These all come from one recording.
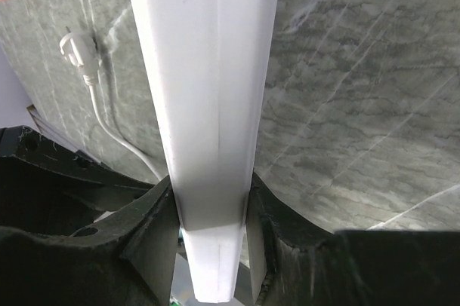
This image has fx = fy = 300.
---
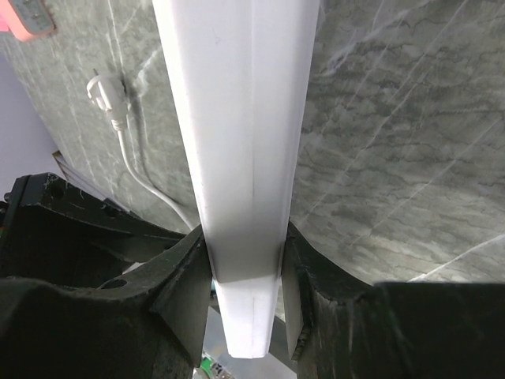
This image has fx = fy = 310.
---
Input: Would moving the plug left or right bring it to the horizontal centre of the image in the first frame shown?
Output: right
